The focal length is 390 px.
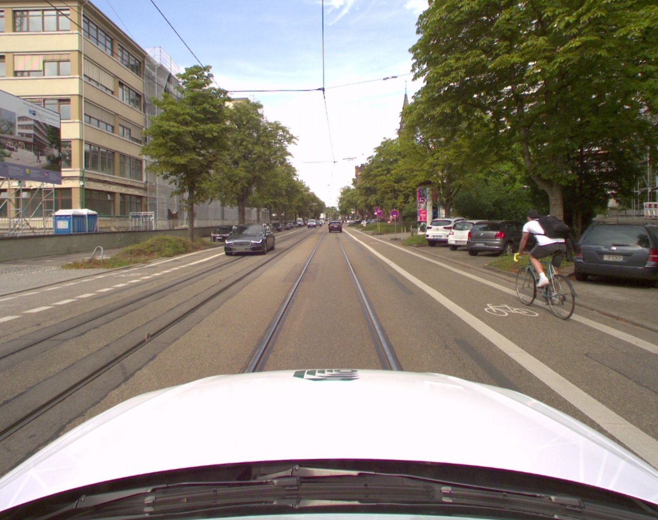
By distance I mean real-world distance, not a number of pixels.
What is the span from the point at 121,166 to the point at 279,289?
40.8 metres

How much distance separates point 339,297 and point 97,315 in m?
4.28

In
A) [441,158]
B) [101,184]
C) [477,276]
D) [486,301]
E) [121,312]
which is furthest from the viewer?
[101,184]

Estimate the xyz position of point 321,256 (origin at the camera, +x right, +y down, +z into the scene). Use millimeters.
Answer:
(-330, -177, 16827)

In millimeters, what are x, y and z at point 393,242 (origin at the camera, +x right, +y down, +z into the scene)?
(4651, -1338, 28467)

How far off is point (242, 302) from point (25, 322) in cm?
336

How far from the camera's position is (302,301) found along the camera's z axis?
7.50 metres

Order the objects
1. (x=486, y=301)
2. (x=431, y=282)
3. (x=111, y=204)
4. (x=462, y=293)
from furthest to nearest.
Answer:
1. (x=111, y=204)
2. (x=431, y=282)
3. (x=462, y=293)
4. (x=486, y=301)

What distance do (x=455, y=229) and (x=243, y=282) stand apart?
41.2ft

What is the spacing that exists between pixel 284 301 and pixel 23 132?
1646 centimetres

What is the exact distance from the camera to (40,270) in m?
13.5

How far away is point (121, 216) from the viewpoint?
45.2 m

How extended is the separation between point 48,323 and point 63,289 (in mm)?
4150

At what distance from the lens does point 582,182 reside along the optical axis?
17586 mm

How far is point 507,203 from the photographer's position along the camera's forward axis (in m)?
27.7

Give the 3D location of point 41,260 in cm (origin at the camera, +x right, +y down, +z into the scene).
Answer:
(-1218, -3, 1634)

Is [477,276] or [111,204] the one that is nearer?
[477,276]

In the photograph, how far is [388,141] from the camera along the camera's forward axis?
4358cm

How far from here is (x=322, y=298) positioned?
7.78m

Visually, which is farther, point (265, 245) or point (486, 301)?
point (265, 245)

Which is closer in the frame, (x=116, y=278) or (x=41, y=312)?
(x=41, y=312)

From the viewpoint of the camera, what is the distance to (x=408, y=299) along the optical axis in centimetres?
755

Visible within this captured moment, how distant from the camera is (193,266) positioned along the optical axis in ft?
45.9
